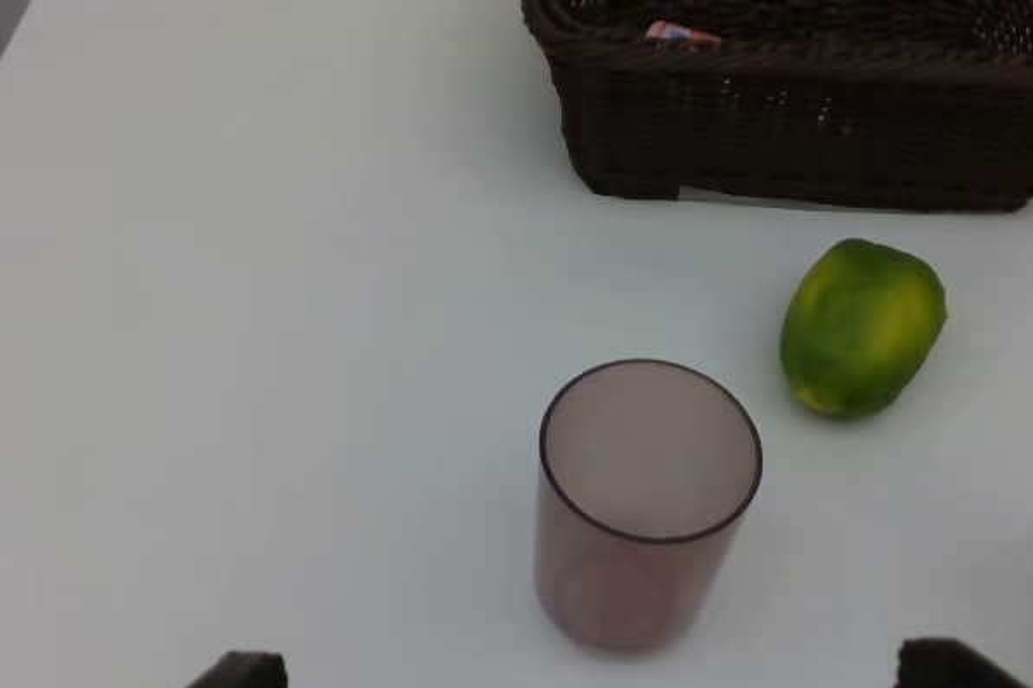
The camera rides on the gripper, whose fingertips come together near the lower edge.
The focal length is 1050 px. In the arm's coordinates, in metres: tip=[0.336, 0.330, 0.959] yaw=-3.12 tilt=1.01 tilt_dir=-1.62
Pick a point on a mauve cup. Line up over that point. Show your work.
Mauve cup: at (649, 449)
Spot straight below the gripper: below the image
Gap right in the image ≈ 0.050 m
Gap up in the image ≈ 0.157 m
Image right, in the arm's axes = (cos(yaw), sin(yaw)) = (cos(-3.12), sin(-3.12)) = (-1.000, -0.022)
Image up, in the arm's axes = (-sin(yaw), cos(yaw)) = (0.022, -1.000)
Move = gap right × image right + gap up × image up = 0.050 × (-1.000, -0.022) + 0.157 × (0.022, -1.000) = (-0.047, -0.158) m
New position = tip + move = (0.336, 0.330) + (-0.047, -0.158) = (0.289, 0.172) m
Length of the move = √((-0.047)² + (-0.158)²) = 0.165 m
Lined up before moving (within 0.02 m)? 0.165 ≥ 0.02, so no
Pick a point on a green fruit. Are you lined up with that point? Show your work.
Green fruit: at (869, 312)
Spot straight below the gripper: below the image
Gap right in the image ≈ 0.146 m
Gap up in the image ≈ 0.234 m
Image right, in the arm's axes = (cos(yaw), sin(yaw)) = (cos(-3.12), sin(-3.12)) = (-1.000, -0.022)
Image up, in the arm's axes = (-sin(yaw), cos(yaw)) = (0.022, -1.000)
Move = gap right × image right + gap up × image up = 0.146 × (-1.000, -0.022) + 0.234 × (0.022, -1.000) = (-0.141, -0.237) m
New position = tip + move = (0.336, 0.330) + (-0.141, -0.237) = (0.195, 0.093) m
Length of the move = √((-0.141)² + (-0.237)²) = 0.276 m
Lined up (within 0.02 m)? 0.276 ≥ 0.02, so no
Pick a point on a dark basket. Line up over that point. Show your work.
Dark basket: at (919, 104)
Spot straight below the gripper: below the image
Gap right in the image ≈ 0.179 m
Gap up in the image ≈ 0.341 m
Image right, in the arm's axes = (cos(yaw), sin(yaw)) = (cos(-3.12), sin(-3.12)) = (-1.000, -0.022)
Image up, in the arm's axes = (-sin(yaw), cos(yaw)) = (0.022, -1.000)
Move = gap right × image right + gap up × image up = 0.179 × (-1.000, -0.022) + 0.341 × (0.022, -1.000) = (-0.171, -0.345) m
New position = tip + move = (0.336, 0.330) + (-0.171, -0.345) = (0.165, -0.015) m
Length of the move = √((-0.171)² + (-0.345)²) = 0.385 m
Lined up before moving (within 0.02 m)? 0.385 ≥ 0.02, so no
